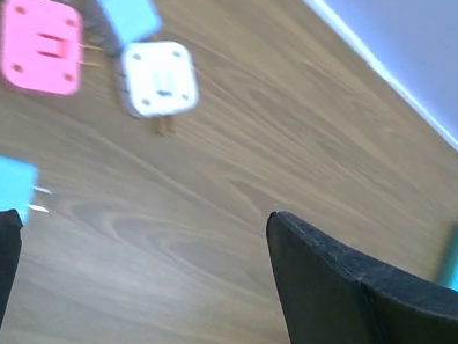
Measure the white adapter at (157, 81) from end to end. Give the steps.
Actual size ≈ 5.9 cm
Edges: (153, 41), (162, 115)
Size in the image = √((162 - 153)² + (115 - 41)²) = 75 px
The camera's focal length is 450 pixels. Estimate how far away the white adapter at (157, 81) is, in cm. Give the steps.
Distance = focal length · actual size / size in the image = 450 · 5.9 / 75 = 35.4 cm
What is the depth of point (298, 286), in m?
0.119
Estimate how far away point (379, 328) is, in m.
0.076
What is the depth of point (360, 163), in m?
0.545
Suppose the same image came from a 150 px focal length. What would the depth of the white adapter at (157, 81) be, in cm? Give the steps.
Distance = focal length · actual size / size in the image = 150 · 5.9 / 75 = 11.8 cm
